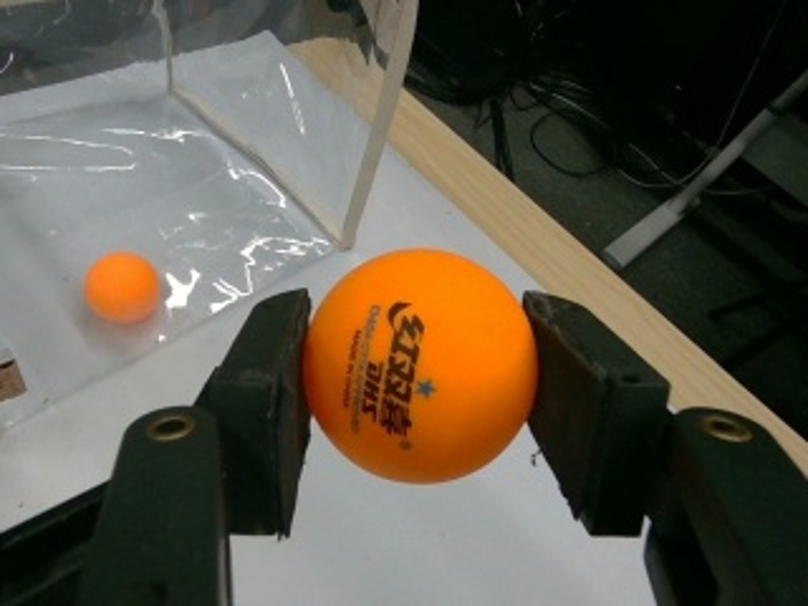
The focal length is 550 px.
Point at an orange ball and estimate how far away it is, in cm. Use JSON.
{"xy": [119, 279], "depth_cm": 29.7}
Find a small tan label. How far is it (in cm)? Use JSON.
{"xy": [1, 385], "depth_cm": 24.8}
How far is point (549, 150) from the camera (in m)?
1.644
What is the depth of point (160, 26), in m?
0.395
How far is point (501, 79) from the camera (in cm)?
167.9
